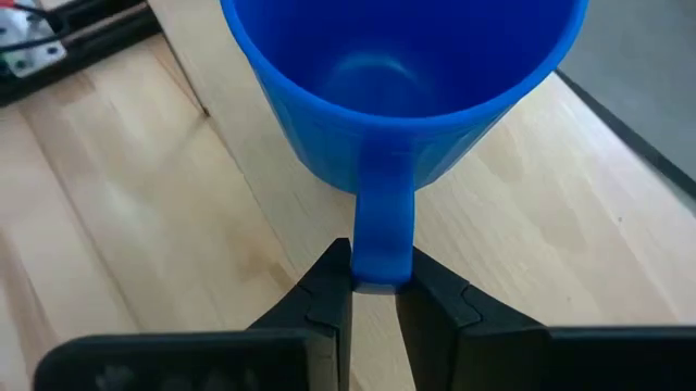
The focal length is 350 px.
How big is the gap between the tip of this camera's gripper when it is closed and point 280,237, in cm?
7.8

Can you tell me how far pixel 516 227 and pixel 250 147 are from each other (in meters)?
0.145

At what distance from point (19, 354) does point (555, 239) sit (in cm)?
39.3

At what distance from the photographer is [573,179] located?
192 mm

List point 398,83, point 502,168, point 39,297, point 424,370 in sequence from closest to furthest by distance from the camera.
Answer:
point 424,370
point 398,83
point 502,168
point 39,297

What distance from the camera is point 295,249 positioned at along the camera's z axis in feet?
0.564

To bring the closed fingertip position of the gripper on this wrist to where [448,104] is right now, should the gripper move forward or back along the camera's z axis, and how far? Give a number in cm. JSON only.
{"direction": "forward", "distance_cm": 4.4}

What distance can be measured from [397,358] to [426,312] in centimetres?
24.5

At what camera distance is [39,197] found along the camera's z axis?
0.327m

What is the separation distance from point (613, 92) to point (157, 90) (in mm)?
1428

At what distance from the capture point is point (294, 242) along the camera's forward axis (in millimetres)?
173

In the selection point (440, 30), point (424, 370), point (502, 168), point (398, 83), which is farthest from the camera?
point (502, 168)

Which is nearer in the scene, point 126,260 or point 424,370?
point 424,370

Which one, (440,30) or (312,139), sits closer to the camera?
(312,139)

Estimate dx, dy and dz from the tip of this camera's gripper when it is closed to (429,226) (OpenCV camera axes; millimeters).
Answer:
(31, -2, 70)

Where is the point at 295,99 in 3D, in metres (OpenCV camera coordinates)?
(-0.011, -0.020, 0.076)

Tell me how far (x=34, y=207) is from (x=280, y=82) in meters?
0.371

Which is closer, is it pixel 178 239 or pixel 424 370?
pixel 424 370

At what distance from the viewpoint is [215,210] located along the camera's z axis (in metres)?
0.331

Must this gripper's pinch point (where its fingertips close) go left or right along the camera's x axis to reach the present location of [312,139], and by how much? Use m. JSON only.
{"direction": "left", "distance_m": 0.020}

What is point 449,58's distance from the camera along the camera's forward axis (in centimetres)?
14.9

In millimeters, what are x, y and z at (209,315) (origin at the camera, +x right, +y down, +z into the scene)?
(-116, 102, 297)

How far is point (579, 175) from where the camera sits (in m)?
0.193

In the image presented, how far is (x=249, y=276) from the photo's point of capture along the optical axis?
31.1 centimetres

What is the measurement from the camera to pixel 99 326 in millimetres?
289

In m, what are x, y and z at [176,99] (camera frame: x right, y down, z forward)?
(-0.180, -0.101, 0.373)

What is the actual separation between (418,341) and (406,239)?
2.4cm
